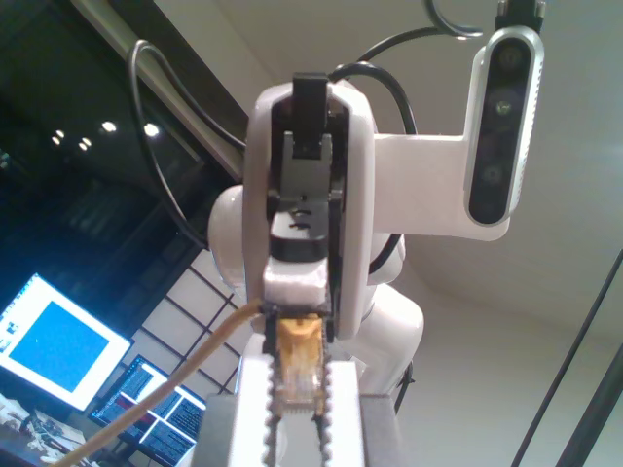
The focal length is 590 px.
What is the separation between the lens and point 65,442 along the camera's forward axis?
1.927 metres

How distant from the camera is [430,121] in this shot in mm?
2233

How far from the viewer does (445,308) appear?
3.255 meters

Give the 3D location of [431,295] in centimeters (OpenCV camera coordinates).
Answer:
(67.4, 32.4, 336.2)

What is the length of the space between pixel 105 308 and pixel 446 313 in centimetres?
175.4

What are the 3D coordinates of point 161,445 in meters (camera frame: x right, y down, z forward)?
(-0.583, 0.797, 2.303)

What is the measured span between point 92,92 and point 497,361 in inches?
86.18

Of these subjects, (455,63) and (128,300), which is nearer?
(455,63)

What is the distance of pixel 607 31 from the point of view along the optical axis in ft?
5.133

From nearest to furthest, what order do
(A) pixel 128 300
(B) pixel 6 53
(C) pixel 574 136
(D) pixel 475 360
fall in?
1. (C) pixel 574 136
2. (B) pixel 6 53
3. (A) pixel 128 300
4. (D) pixel 475 360

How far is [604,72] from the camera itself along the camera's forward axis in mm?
1666

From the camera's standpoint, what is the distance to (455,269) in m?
3.028

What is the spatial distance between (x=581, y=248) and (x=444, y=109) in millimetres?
789

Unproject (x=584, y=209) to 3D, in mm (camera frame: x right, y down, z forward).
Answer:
(978, -102, 2153)

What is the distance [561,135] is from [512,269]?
3.038ft

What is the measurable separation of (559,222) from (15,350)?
196.7 centimetres

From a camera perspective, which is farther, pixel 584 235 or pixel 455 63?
pixel 584 235

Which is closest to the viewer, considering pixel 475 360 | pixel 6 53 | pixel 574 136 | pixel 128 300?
pixel 574 136

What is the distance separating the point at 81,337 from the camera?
2.025 metres

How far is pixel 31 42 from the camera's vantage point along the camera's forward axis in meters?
2.292

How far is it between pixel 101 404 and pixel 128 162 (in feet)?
3.268

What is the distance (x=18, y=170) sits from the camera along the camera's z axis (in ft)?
7.601
